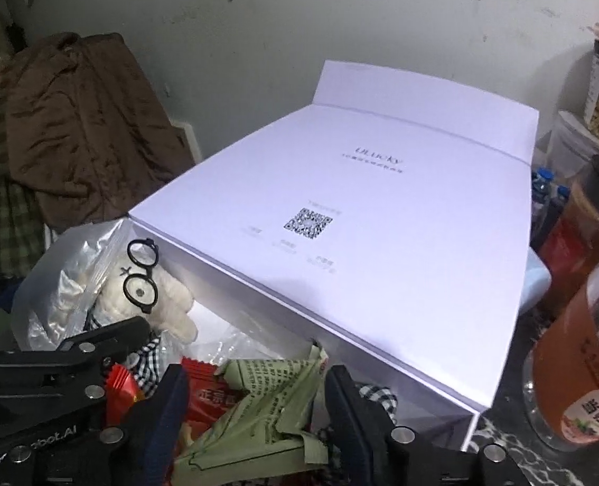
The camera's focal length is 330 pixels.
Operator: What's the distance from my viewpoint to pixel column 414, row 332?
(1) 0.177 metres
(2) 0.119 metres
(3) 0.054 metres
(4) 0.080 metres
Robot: 2
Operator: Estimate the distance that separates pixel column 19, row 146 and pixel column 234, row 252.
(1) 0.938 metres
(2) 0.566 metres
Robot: 2
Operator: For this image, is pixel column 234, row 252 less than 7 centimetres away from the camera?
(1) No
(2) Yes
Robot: 1
